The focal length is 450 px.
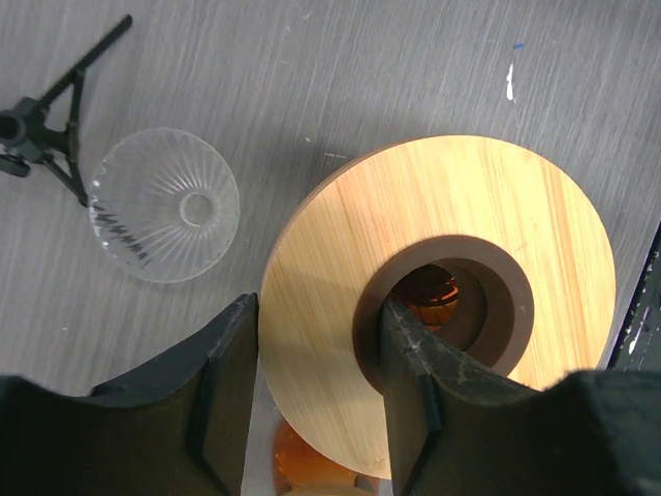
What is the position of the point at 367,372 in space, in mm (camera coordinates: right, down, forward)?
(12, 40, 145)

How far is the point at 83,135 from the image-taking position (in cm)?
35.1

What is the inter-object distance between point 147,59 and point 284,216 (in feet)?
0.537

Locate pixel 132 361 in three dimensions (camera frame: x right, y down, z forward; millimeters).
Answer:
(-164, 94, 365)

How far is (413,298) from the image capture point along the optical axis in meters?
0.161

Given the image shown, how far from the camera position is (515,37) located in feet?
1.149

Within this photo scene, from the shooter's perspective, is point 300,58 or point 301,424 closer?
point 301,424

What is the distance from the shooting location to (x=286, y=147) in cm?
35.4

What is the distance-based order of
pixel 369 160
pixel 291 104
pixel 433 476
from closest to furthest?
pixel 433 476 < pixel 369 160 < pixel 291 104

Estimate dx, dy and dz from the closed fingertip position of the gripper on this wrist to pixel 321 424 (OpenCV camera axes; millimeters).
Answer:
(2, 41, 0)

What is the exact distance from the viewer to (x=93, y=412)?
4.3 centimetres

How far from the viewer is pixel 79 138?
0.351m

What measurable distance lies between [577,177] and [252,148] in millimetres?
261

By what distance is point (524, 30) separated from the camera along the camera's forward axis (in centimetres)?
35.0

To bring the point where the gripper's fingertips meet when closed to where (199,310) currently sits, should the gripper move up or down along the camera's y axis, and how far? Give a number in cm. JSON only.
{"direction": "down", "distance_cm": 3.2}

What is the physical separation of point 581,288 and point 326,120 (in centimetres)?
25.1

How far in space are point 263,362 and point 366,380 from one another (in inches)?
1.34

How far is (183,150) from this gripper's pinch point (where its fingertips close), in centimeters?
20.3

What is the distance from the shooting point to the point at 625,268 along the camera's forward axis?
1.194 ft

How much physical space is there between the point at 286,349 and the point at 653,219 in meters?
0.356

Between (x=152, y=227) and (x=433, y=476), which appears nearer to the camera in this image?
(x=433, y=476)

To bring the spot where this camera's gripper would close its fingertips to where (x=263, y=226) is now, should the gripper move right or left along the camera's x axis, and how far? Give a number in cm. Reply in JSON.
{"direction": "left", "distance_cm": 4.9}

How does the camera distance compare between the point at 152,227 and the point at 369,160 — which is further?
the point at 152,227

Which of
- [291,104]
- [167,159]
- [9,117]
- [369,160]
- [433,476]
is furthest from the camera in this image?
[291,104]

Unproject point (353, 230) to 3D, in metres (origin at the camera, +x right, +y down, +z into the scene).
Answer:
(0.007, -0.005, 0.133)

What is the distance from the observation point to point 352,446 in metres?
0.153

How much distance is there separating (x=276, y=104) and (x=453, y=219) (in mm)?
253
